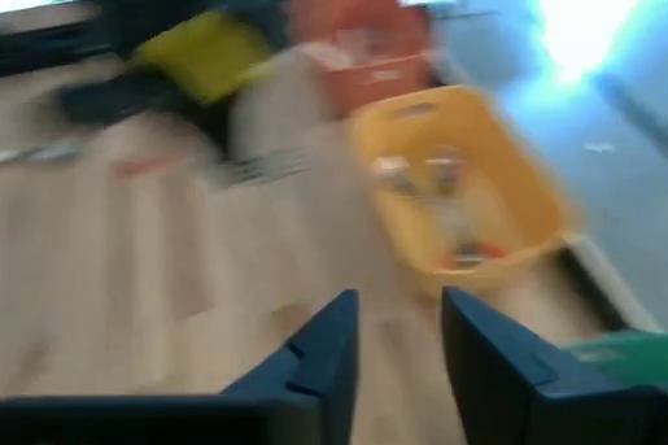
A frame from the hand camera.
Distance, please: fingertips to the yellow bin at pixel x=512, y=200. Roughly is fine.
34 cm
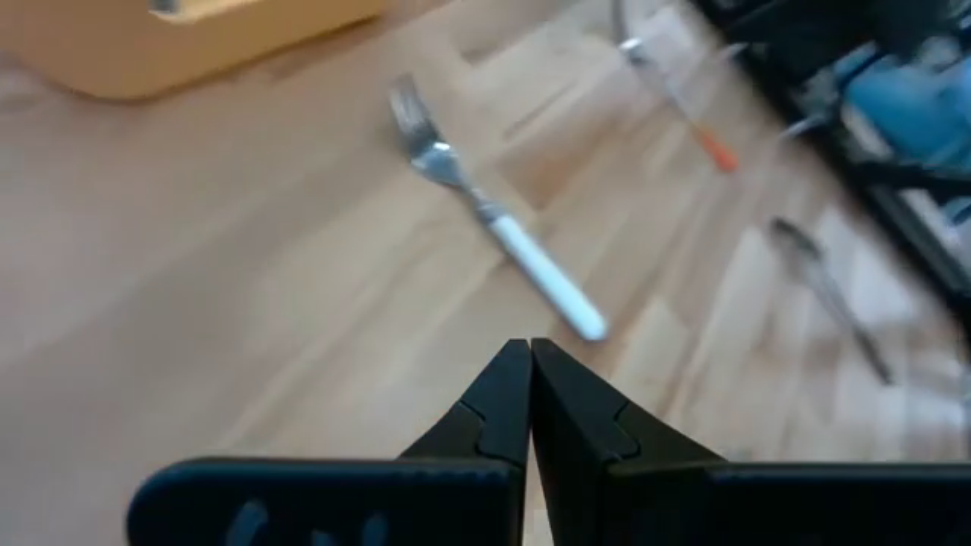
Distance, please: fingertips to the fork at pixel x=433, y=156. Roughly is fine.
17 cm
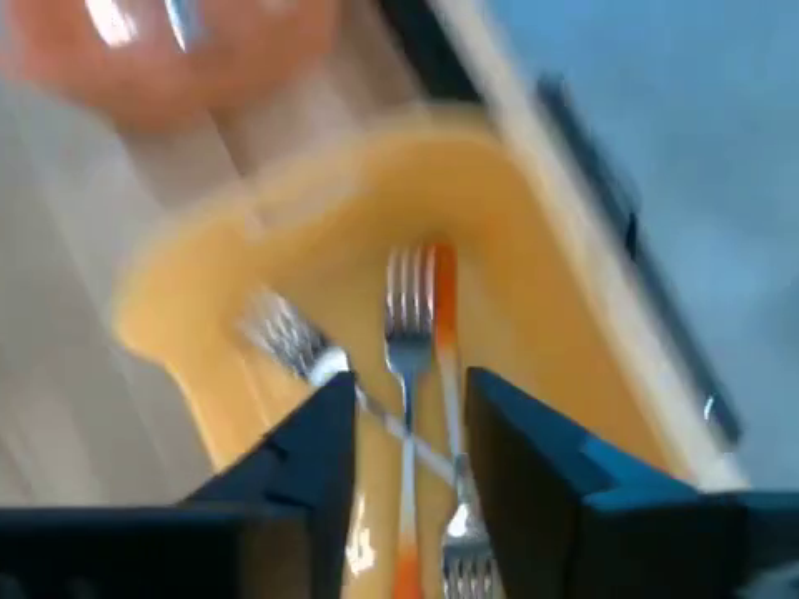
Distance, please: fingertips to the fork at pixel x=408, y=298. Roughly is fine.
13 cm
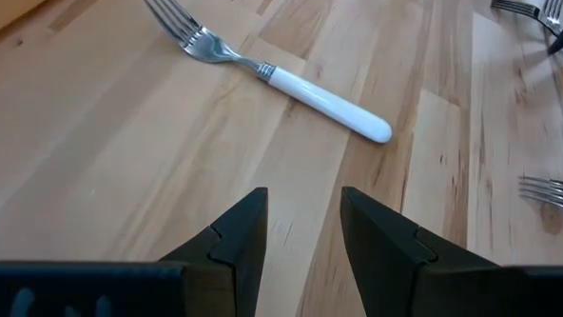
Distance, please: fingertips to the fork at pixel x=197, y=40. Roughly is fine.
14 cm
